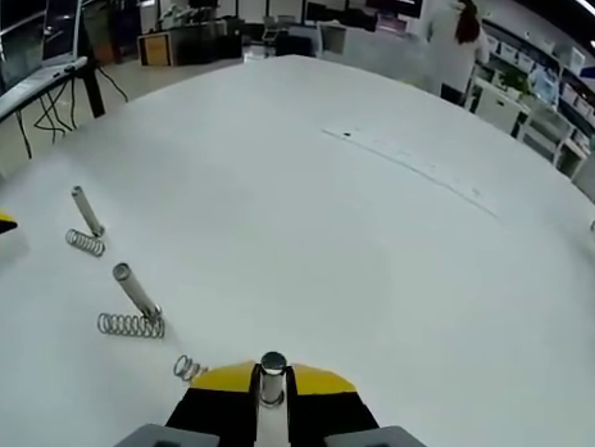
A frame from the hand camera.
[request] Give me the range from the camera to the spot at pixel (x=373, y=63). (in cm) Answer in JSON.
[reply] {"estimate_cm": 97.7}
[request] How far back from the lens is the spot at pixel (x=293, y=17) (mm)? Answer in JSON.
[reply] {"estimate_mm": 4187}
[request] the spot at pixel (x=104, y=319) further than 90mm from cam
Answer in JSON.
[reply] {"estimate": true}
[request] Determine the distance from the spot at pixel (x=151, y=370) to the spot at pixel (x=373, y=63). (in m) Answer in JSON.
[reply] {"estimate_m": 1.218}
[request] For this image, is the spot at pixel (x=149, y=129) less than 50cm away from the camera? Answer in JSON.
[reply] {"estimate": true}
